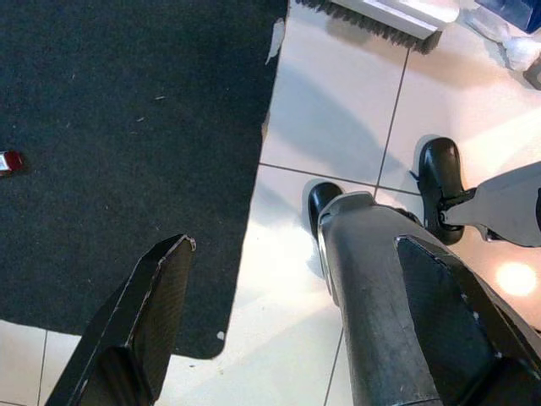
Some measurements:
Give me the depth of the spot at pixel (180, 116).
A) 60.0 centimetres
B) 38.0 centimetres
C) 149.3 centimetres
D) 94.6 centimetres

A)

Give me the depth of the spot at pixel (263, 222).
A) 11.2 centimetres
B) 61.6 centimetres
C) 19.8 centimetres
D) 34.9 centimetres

B)

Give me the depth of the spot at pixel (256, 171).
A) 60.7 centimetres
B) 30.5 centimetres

A)

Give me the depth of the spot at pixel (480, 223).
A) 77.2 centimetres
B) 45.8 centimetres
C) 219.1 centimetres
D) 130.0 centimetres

B)

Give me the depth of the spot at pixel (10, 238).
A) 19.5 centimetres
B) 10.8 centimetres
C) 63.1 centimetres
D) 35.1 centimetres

C)

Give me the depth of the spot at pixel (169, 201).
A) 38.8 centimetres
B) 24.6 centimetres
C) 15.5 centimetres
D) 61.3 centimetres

D)

